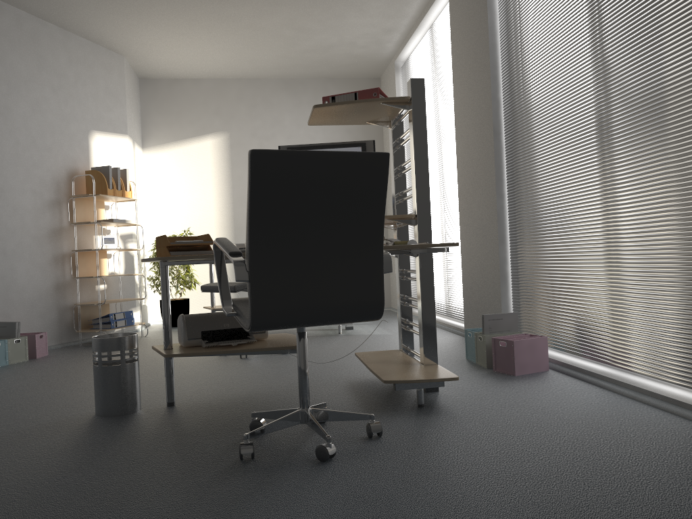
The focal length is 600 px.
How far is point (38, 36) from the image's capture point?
540 cm

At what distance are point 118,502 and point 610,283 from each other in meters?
2.39

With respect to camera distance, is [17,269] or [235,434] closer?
[235,434]

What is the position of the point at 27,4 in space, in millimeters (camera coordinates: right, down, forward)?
(-2729, -2185, 5133)

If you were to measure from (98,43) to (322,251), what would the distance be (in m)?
5.20

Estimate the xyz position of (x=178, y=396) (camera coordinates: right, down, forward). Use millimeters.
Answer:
(-883, 723, 3165)

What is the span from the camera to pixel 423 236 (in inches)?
117

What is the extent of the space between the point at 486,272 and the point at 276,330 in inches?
94.4

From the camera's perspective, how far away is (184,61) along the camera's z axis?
22.2 feet

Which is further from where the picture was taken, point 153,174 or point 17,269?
point 153,174

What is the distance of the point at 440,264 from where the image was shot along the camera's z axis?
573 centimetres

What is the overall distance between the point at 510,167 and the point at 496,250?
58cm

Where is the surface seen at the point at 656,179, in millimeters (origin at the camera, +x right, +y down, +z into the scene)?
(1340, -346, 2587)

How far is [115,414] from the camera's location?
9.18 ft

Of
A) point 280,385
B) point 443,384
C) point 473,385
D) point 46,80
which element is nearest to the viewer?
point 443,384

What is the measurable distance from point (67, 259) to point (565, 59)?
4.60m

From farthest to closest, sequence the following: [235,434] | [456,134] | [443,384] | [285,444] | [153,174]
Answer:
[153,174]
[456,134]
[443,384]
[235,434]
[285,444]

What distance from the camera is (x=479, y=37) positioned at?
4321mm

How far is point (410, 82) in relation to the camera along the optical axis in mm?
2977

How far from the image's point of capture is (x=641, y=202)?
269 centimetres

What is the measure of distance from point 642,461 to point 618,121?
5.37 feet

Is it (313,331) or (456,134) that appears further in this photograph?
(313,331)

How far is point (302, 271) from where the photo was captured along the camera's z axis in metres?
2.03
